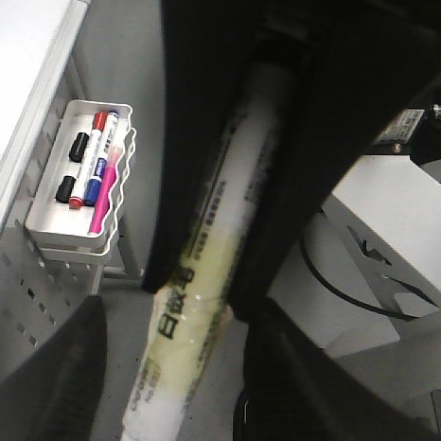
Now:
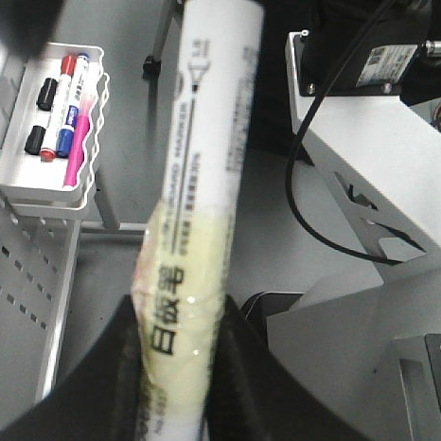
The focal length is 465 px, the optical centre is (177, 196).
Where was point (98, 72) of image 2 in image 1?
[126, 127]
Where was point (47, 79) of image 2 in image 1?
[80, 134]
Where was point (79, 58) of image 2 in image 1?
[109, 114]
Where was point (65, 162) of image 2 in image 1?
[92, 210]
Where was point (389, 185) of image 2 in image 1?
[401, 240]
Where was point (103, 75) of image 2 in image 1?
[131, 130]
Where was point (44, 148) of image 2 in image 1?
[73, 196]
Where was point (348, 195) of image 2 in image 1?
[362, 249]
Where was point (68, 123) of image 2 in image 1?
[96, 174]
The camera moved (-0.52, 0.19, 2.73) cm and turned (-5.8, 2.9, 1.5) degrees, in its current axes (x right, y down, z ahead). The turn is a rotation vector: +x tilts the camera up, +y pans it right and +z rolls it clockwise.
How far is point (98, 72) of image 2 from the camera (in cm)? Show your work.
In image 1: (126, 127)
Lens distortion: small
With the camera's turn undone = (126, 127) rotated by (5.8, -2.9, -1.5) degrees = (98, 79)
Parallax in y = 79 - 72 = 7 px, too small to triangulate
Depth ~ 56.4 cm
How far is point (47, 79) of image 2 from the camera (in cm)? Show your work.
In image 1: (80, 134)
Lens distortion: small
With the camera's turn undone = (80, 134) rotated by (5.8, -2.9, -1.5) degrees = (51, 87)
Parallax in y = 87 - 79 = 8 px, too small to triangulate
Depth ~ 54.6 cm
